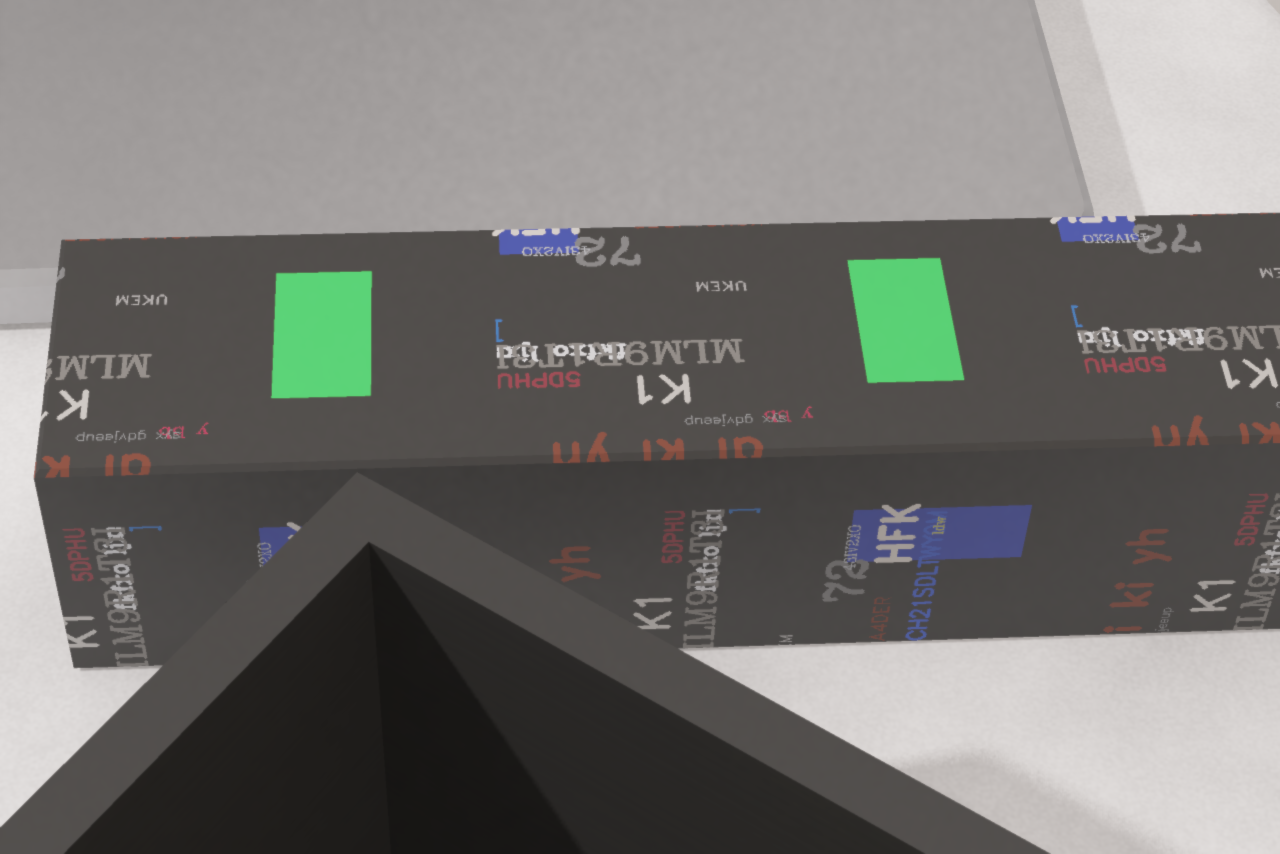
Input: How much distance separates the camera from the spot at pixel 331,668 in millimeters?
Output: Looks like 305mm.
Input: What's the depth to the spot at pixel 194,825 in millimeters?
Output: 293mm from the camera.
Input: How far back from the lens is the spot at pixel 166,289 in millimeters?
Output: Maybe 370mm.
